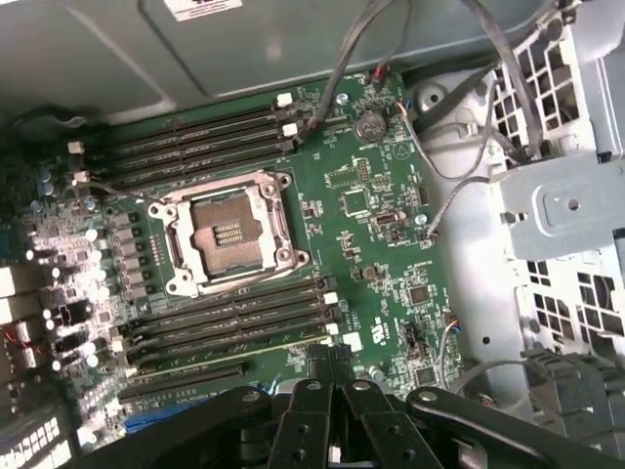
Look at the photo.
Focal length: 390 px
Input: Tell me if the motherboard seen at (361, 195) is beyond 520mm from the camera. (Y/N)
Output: N
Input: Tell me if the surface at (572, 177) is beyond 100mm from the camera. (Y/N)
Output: Y
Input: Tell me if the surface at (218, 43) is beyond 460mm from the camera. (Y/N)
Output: N
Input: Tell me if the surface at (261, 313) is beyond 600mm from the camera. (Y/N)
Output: N
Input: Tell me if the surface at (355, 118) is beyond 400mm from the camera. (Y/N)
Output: N
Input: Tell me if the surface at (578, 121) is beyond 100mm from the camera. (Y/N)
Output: Y
